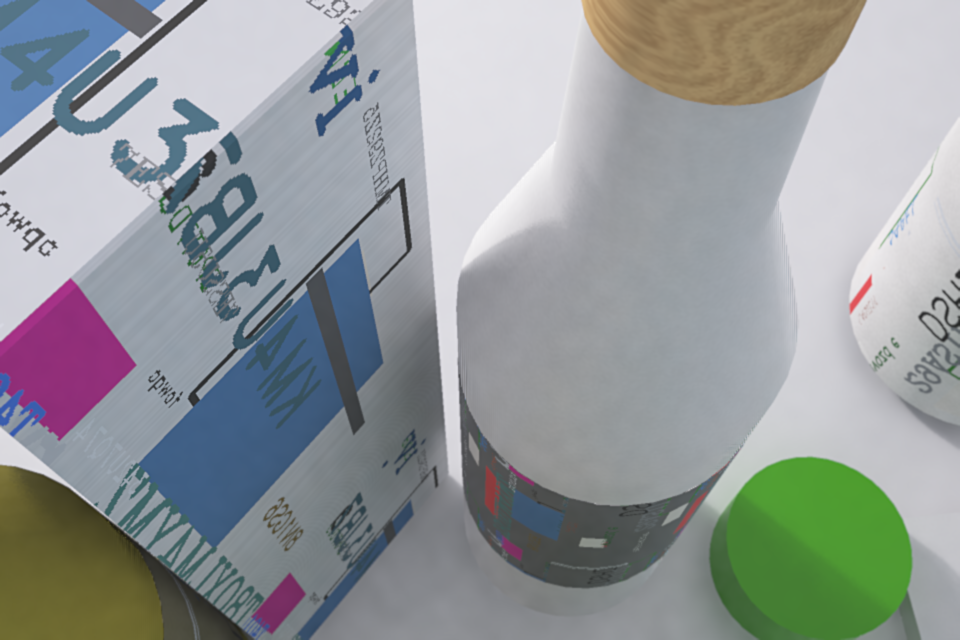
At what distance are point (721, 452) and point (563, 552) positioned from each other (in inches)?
2.49

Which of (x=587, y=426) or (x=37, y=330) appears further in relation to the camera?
(x=587, y=426)

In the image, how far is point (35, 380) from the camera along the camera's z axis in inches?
4.52

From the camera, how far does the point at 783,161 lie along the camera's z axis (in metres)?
0.13

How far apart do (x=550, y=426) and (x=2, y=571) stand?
0.281 feet

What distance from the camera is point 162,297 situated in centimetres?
12.6

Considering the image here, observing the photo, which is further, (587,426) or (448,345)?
(448,345)

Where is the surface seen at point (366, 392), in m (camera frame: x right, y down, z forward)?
(-0.023, 0.014, 0.208)

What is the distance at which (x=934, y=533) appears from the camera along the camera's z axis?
297 millimetres

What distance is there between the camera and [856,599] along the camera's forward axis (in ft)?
0.90

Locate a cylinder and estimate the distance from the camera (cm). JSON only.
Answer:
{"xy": [810, 553], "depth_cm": 28.1}

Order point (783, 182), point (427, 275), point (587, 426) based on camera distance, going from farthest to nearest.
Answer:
point (427, 275)
point (587, 426)
point (783, 182)

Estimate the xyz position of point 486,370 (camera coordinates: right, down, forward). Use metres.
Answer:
(0.001, 0.008, 0.175)

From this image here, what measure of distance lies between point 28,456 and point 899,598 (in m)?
0.25

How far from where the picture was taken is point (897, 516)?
0.935 ft

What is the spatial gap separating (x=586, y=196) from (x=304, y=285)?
1.82 inches

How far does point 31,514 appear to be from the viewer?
0.553ft

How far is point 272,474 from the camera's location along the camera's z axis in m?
0.19
